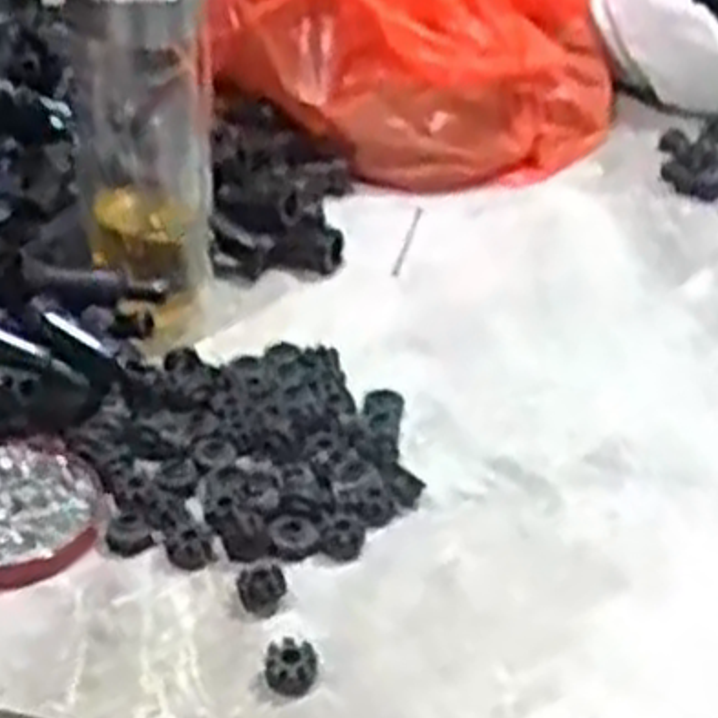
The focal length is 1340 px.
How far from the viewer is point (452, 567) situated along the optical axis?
20.99 inches

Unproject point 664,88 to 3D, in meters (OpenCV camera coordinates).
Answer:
(0.195, -0.173, 0.892)

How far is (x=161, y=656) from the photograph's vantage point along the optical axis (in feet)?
1.59

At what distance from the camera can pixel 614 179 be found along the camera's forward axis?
32.99 inches

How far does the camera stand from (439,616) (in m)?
0.51

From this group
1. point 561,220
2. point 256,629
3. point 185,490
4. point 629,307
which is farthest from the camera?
point 561,220

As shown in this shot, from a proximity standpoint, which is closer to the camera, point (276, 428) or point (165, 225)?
point (276, 428)

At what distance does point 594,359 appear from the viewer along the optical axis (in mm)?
678

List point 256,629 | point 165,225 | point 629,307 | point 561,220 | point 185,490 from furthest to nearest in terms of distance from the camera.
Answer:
point 561,220 → point 629,307 → point 165,225 → point 185,490 → point 256,629

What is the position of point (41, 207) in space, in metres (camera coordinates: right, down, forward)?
(-0.160, -0.076, 0.675)

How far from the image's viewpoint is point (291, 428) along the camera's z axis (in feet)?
1.90

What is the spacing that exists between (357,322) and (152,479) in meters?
0.17

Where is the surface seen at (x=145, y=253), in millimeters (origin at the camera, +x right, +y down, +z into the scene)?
(-105, -52, 662)

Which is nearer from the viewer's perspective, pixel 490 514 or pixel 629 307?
pixel 490 514

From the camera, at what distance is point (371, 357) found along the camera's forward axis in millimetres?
657

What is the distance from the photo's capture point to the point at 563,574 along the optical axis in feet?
1.78

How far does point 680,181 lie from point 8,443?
0.45m

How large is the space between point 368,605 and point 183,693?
81 mm

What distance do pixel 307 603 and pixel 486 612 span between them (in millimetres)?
69

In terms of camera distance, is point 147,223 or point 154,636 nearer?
point 154,636

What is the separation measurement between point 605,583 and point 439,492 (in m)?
0.08

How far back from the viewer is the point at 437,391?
0.64 meters

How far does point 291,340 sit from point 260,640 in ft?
0.69
